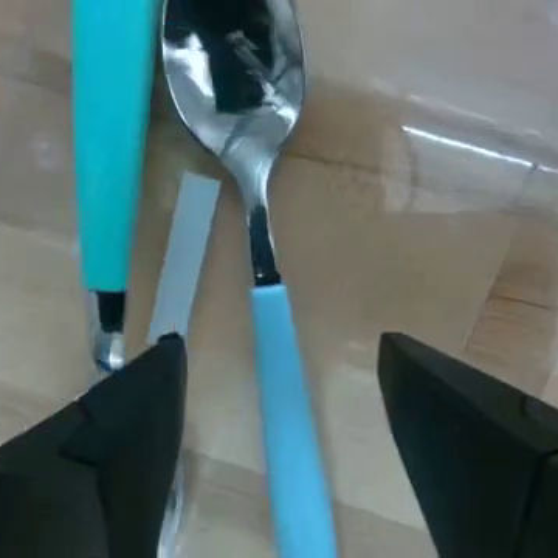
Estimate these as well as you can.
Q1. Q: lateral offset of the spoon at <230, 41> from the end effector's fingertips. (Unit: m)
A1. Left by 0.014m

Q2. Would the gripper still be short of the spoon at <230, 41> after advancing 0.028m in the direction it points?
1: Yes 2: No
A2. 2

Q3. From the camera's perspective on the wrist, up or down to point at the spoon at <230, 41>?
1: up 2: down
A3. 1

